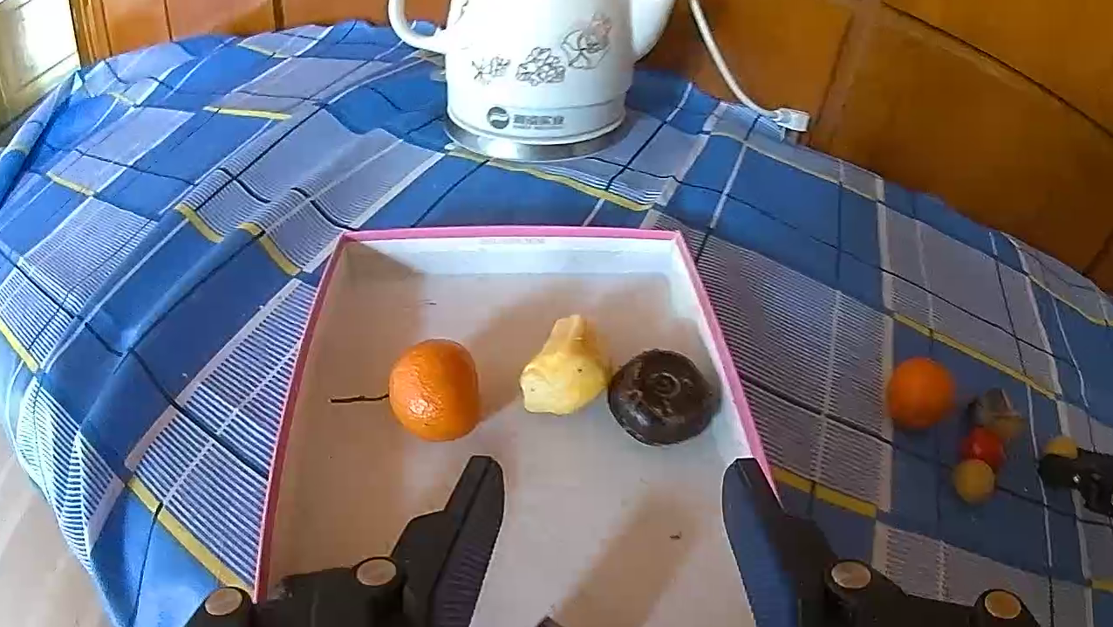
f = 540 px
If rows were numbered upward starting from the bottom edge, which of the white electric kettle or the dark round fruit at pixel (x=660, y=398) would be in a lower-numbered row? The dark round fruit.
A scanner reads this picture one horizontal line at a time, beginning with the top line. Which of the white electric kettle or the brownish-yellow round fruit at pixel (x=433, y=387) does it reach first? The white electric kettle.
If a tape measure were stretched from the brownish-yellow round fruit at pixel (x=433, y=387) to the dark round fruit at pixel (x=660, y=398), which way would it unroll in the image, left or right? Right.
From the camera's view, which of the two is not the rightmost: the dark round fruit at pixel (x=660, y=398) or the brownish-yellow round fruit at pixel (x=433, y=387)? The brownish-yellow round fruit.
